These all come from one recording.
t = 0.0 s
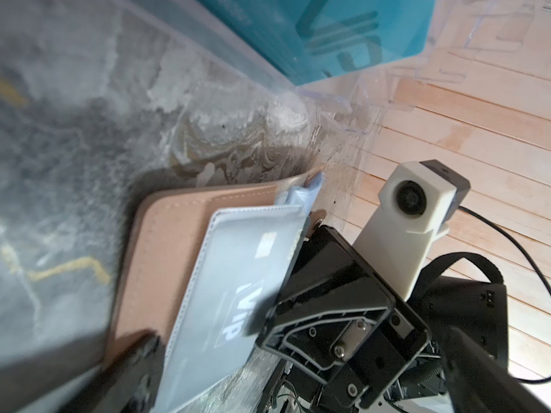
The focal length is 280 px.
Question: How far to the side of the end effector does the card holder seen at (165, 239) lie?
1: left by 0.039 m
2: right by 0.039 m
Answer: 1

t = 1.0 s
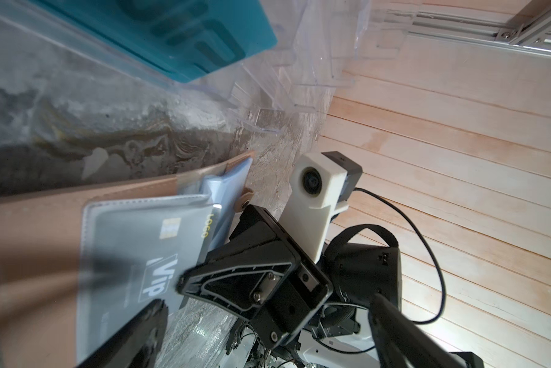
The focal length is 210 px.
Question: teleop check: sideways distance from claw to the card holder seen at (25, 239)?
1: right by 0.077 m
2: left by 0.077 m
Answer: 2

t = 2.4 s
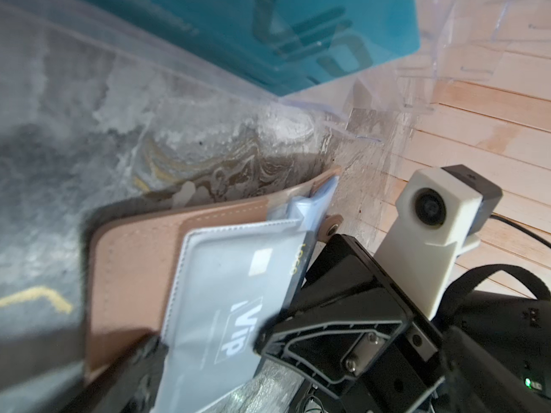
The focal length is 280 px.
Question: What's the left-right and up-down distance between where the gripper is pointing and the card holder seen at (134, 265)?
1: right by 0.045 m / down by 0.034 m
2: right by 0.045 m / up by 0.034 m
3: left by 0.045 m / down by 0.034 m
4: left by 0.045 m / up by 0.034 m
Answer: 4

